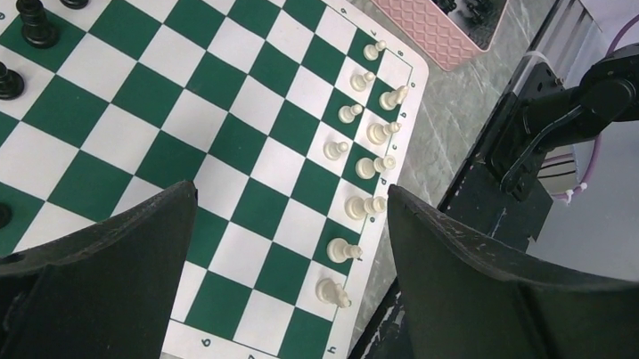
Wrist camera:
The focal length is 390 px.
(1) Is the robot's gripper left of the black chessman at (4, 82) in this frame? Return JSON.
Solution: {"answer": false}
(2) The board at (188, 85) must be brought in line with the gripper. Does it move left or right in the image? Return JSON.
Solution: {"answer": "right"}
(3) Would the fingertips go beyond being level with the black chessman if the gripper moved 4 cm the way it points? Return JSON.
Solution: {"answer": false}
